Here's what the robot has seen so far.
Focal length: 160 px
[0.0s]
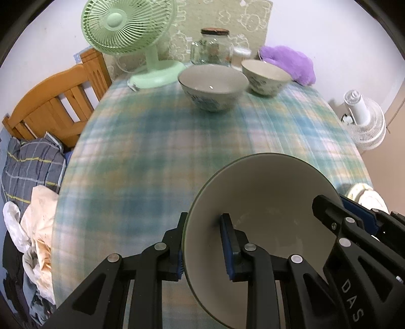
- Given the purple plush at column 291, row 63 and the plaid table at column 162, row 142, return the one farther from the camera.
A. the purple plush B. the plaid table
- A
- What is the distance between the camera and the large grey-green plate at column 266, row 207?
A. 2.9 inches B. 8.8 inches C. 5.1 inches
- C
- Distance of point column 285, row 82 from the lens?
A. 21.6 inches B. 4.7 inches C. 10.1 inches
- C
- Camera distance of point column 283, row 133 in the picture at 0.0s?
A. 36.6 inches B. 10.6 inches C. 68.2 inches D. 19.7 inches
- B
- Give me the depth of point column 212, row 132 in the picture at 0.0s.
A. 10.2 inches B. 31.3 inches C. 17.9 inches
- A
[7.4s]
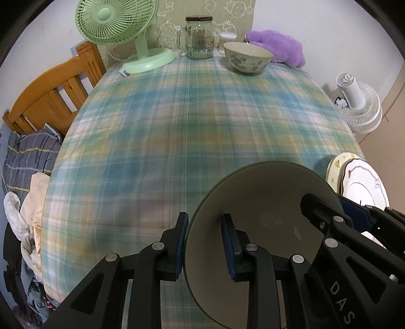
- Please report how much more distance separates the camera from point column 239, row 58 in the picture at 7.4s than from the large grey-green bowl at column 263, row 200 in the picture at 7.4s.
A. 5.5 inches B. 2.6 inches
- A
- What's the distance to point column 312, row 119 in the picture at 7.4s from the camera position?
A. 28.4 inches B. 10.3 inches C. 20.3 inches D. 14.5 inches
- B
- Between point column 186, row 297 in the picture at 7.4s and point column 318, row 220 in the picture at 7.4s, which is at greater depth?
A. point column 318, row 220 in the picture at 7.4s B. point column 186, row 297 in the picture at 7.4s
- B
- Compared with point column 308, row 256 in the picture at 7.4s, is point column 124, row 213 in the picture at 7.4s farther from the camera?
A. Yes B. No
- A
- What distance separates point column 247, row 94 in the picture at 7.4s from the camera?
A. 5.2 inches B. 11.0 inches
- B
